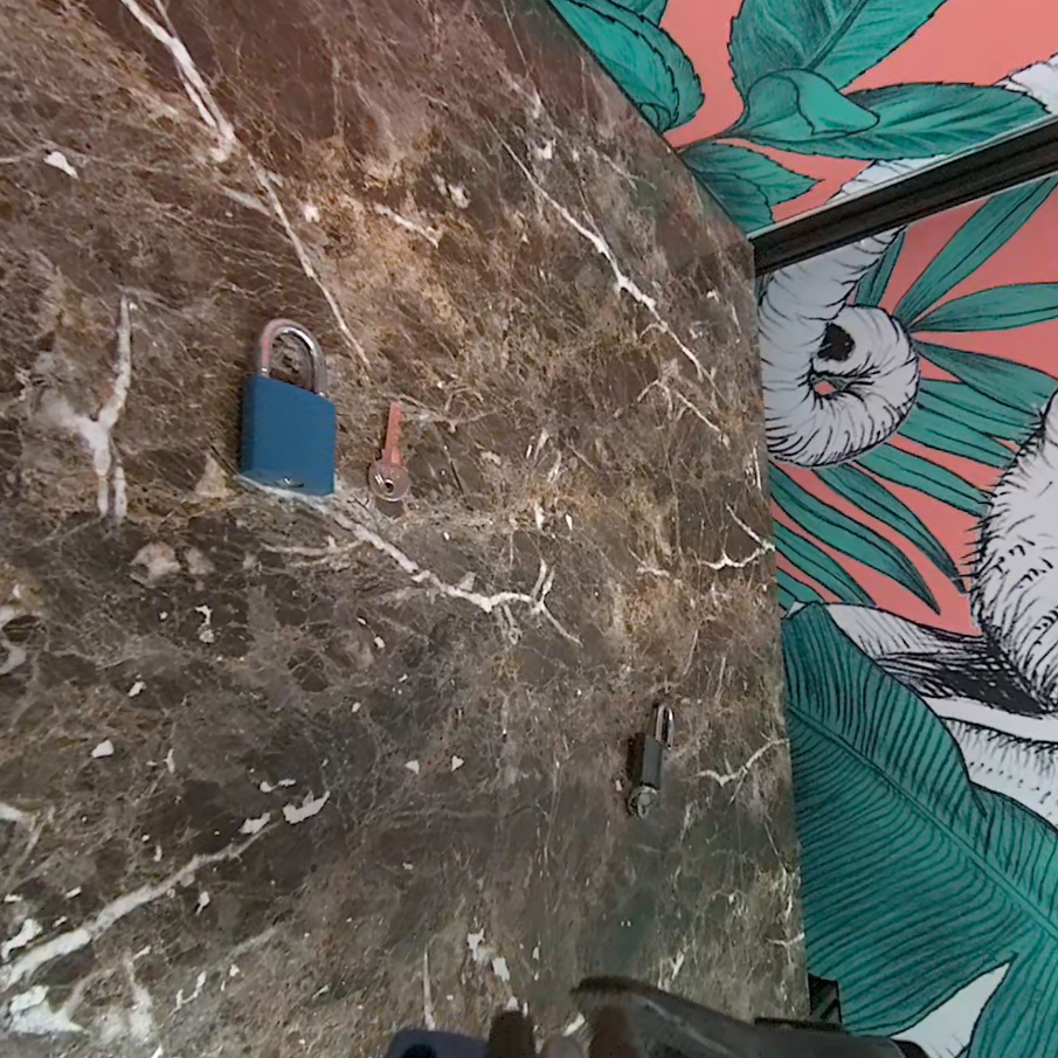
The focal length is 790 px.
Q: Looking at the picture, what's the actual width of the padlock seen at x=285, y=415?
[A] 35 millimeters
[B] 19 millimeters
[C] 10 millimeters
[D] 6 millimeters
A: [A] 35 millimeters
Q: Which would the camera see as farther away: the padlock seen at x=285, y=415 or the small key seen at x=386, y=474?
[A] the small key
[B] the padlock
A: [A] the small key
